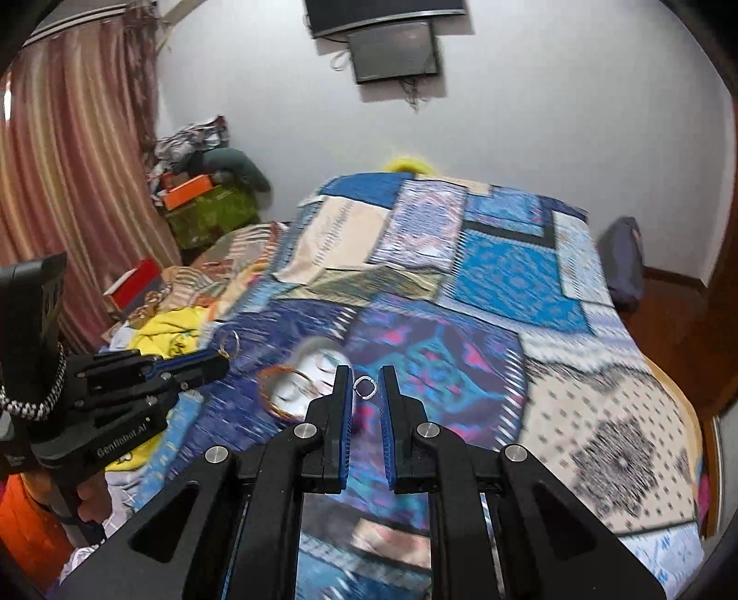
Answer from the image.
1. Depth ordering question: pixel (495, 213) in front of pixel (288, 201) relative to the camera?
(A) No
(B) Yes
(B) Yes
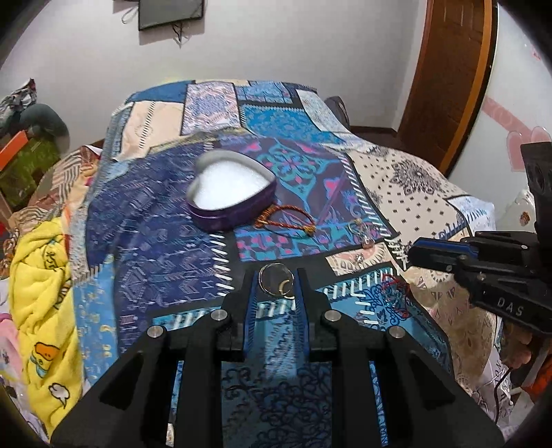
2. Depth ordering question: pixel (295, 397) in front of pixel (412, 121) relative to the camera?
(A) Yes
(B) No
(A) Yes
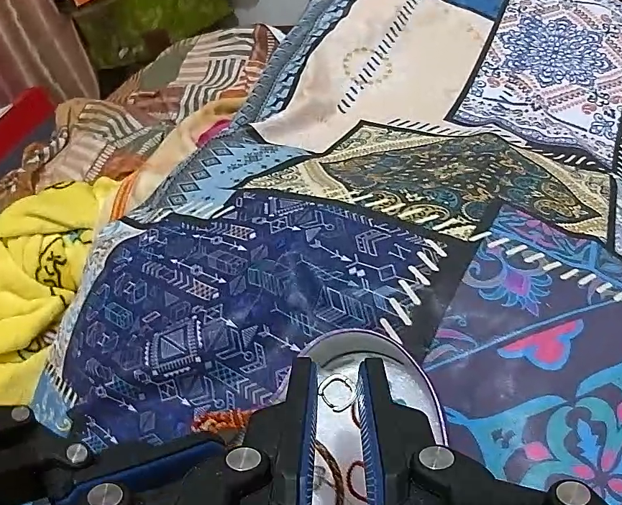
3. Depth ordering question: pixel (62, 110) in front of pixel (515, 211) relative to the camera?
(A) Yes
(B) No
(B) No
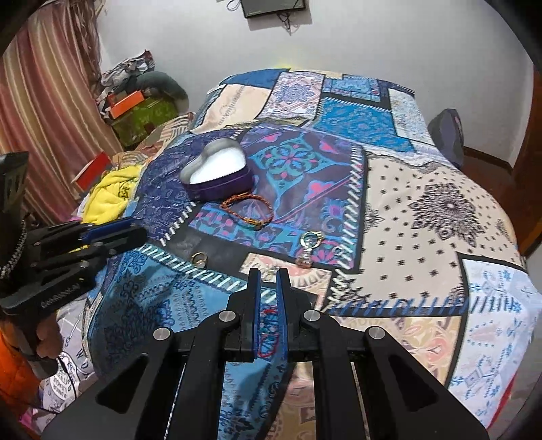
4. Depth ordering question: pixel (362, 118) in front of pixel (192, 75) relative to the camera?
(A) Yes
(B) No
(A) Yes
